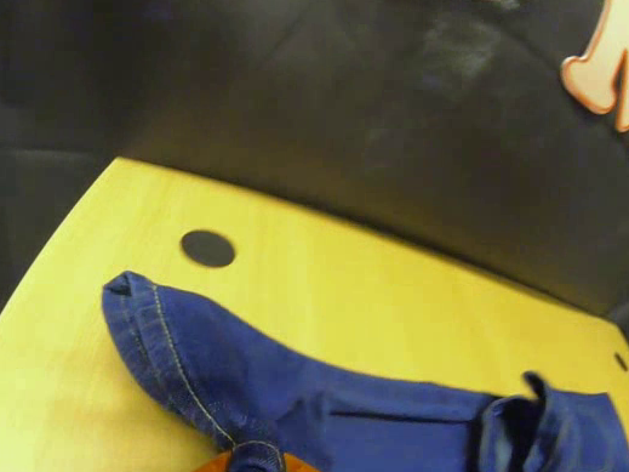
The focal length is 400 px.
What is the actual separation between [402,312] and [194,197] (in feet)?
0.886

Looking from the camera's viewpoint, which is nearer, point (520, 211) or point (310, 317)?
point (310, 317)

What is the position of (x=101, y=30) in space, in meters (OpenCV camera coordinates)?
(-0.190, -0.238, 0.285)

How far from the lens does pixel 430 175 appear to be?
45.0 centimetres

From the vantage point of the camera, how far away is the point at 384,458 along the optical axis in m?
0.227

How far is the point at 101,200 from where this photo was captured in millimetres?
351

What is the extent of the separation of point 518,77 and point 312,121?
0.788 ft

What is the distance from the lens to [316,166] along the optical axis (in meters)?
0.436

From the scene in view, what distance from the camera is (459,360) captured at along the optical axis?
0.387 m

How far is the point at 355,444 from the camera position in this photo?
0.227 metres

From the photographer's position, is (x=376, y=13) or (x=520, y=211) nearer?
(x=376, y=13)

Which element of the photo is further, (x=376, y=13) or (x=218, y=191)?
(x=218, y=191)

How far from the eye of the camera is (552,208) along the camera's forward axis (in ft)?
1.634

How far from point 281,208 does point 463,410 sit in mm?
321

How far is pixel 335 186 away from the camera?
457 mm

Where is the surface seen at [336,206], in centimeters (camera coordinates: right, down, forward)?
(2.7, -4.1, 48.0)

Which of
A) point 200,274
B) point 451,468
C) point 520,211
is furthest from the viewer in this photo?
point 520,211

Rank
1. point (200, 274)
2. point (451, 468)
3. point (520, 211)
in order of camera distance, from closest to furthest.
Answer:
point (451, 468), point (200, 274), point (520, 211)

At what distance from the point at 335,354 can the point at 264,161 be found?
247 millimetres

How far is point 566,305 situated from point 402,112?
1.938 feet

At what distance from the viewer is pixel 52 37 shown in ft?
0.891

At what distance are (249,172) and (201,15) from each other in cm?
21.0

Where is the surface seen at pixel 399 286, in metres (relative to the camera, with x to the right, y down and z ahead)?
(0.101, 0.065, 0.445)
